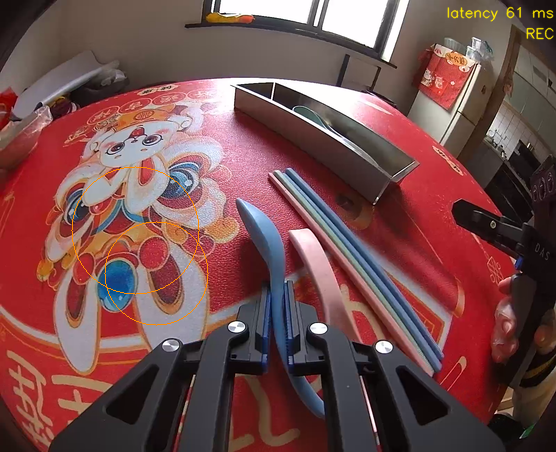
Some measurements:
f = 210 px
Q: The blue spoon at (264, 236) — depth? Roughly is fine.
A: Depth: 13 centimetres.
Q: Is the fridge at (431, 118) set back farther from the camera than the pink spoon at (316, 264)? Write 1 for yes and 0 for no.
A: 1
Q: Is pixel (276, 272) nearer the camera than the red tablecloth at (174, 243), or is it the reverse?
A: Pixel (276, 272) is the nearer one.
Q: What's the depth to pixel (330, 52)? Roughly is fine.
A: The camera is 101 centimetres from pixel (330, 52).
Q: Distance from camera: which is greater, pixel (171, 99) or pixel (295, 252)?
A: That would be pixel (171, 99).
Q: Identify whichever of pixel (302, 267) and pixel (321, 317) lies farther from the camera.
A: Pixel (302, 267) is farther.
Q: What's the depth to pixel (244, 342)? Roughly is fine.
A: Maybe 7 centimetres.
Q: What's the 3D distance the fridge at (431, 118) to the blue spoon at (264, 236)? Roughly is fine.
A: Roughly 198 centimetres.
